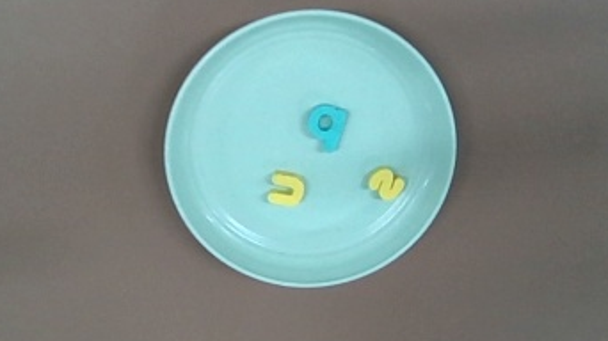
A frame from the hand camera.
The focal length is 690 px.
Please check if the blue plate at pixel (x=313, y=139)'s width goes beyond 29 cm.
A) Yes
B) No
B

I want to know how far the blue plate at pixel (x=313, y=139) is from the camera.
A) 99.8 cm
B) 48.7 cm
B

